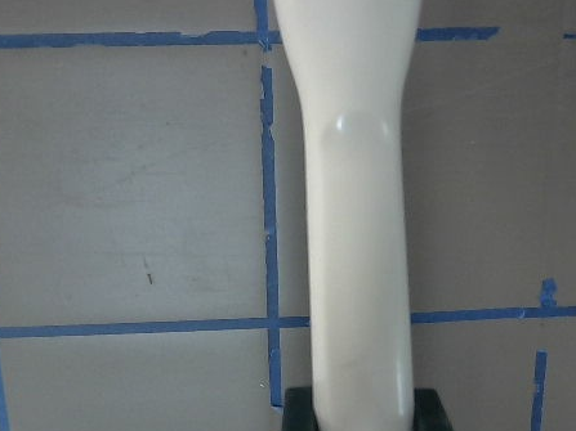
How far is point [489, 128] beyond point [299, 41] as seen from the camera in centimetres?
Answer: about 33.5 cm
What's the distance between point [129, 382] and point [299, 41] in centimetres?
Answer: about 45.3 cm
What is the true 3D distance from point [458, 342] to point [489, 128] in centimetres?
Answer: about 19.1 cm
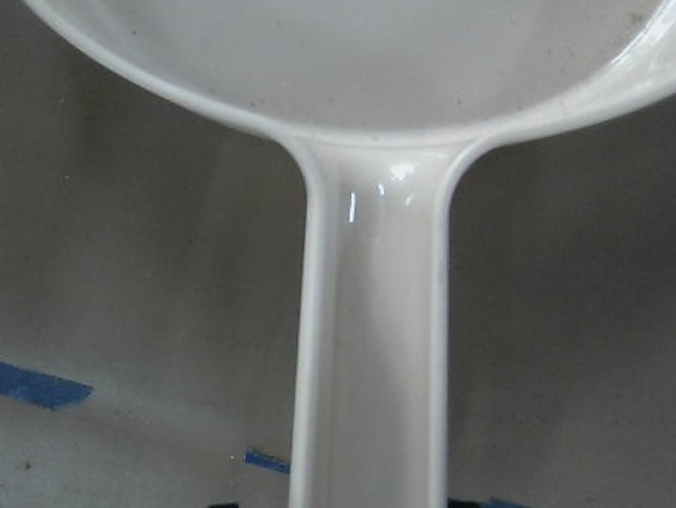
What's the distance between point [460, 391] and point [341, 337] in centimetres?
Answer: about 7.9 cm
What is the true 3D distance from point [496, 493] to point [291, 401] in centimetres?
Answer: about 6.8 cm
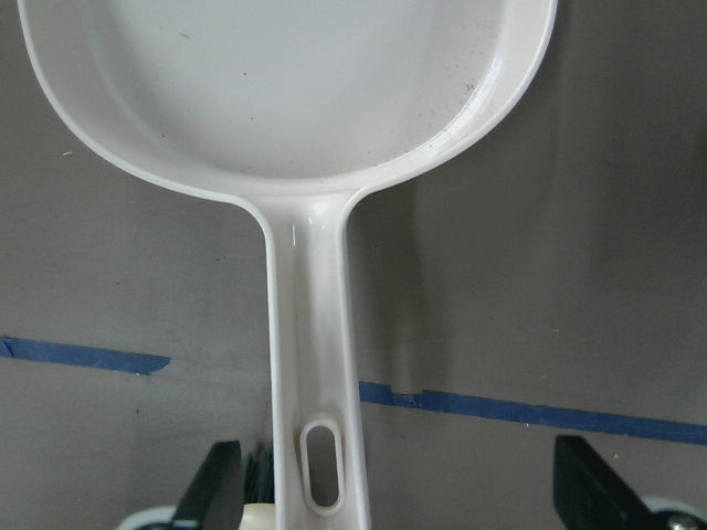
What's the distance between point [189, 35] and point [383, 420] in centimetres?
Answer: about 21.1 cm
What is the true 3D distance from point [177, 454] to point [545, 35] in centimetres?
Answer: about 25.5 cm
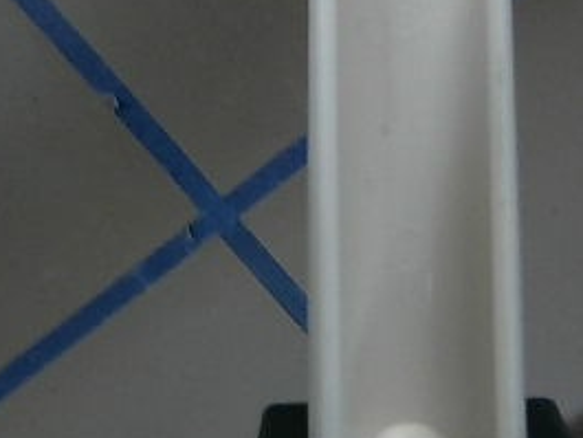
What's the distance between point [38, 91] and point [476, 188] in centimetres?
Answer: about 25.5 cm
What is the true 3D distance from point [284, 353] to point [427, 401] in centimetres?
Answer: about 25.2 cm
